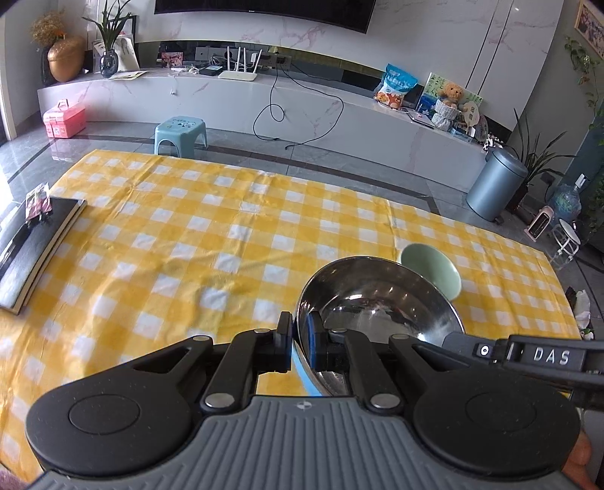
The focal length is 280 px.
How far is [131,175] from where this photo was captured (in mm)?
422

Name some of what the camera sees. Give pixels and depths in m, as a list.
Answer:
- yellow checked tablecloth [189, 226]: 0.372 m

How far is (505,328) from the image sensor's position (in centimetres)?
36.0

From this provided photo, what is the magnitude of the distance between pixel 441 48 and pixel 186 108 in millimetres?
1468

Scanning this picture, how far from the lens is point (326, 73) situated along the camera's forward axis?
1.381m

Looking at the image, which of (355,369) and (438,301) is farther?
(438,301)

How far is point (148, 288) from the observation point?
0.294m

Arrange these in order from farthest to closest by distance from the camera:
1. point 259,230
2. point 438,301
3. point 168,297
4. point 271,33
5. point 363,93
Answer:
point 363,93 > point 271,33 > point 259,230 > point 168,297 > point 438,301

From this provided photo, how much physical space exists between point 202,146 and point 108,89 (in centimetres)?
82.7

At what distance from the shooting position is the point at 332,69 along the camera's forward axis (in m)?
1.359

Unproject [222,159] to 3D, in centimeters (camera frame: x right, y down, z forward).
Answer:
(-36.9, -43.1, 122.3)

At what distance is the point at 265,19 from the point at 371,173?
1059 millimetres

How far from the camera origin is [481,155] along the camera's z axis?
4.407 ft

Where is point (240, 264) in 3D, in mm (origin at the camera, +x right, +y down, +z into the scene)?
(-78, 15, 348)

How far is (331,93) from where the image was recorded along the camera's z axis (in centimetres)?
129.6

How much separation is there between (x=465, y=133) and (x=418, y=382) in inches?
69.73

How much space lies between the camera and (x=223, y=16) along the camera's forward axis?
1108mm

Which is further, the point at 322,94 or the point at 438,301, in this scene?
the point at 322,94
